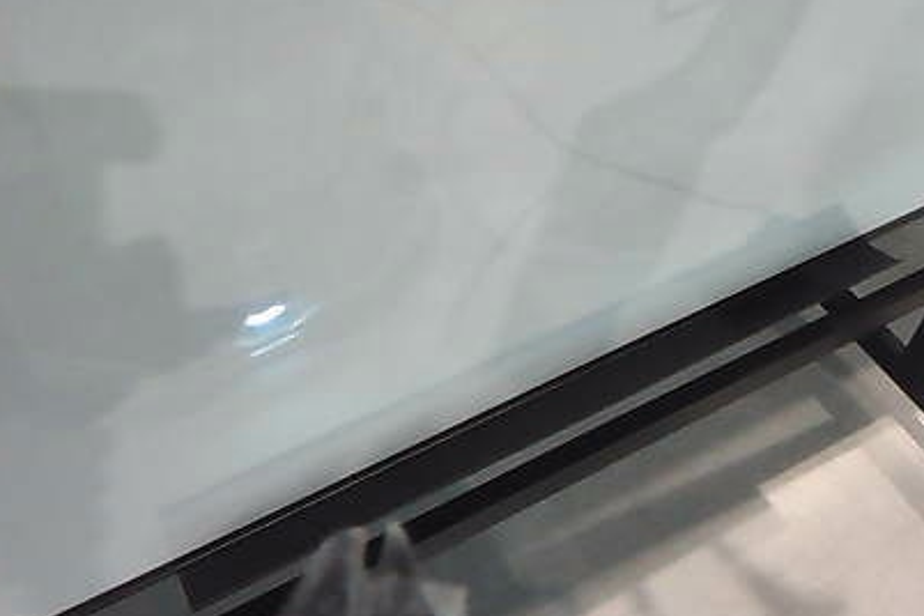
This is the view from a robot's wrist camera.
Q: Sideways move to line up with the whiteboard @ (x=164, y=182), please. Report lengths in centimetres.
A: left: 11.7
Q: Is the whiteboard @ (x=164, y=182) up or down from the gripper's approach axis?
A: down
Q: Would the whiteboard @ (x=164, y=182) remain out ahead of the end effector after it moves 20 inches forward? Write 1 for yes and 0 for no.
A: 0
